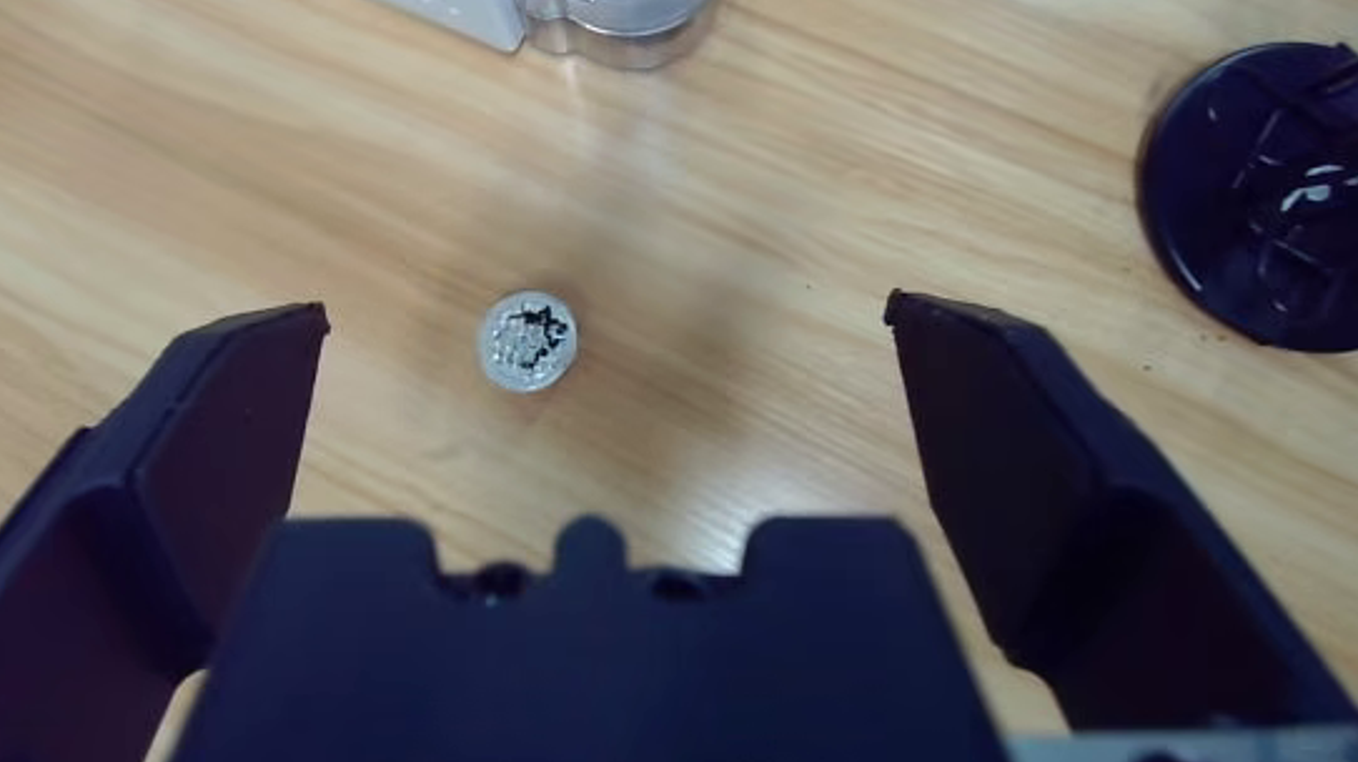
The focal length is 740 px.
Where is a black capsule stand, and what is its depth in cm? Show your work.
Location: (1254, 159)
Opposite edges: (1252, 48), (1252, 339)
Apparent size = 339 − 48 = 291 px
Physical size ≈ 10.3 cm
Distance from the camera = focal length × physical size ÷ apparent size = 740 × 10.3 ÷ 291 = 26.2 cm
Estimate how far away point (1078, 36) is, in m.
0.273
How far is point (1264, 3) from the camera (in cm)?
26.7
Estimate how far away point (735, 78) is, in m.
0.285
